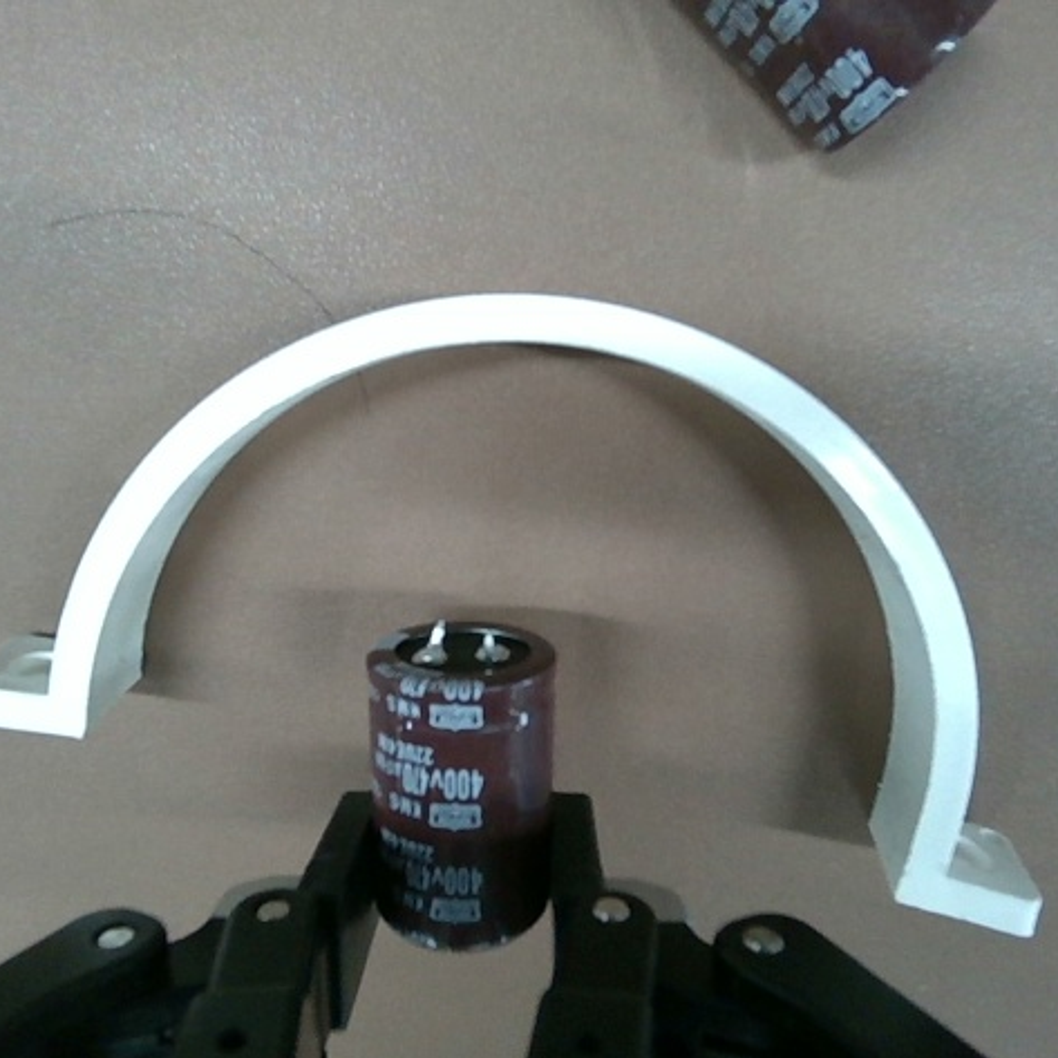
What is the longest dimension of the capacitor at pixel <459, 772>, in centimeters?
5.1 centimeters.

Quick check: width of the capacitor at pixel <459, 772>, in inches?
1.1 inches.

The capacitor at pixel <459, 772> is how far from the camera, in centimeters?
12.7 centimeters.

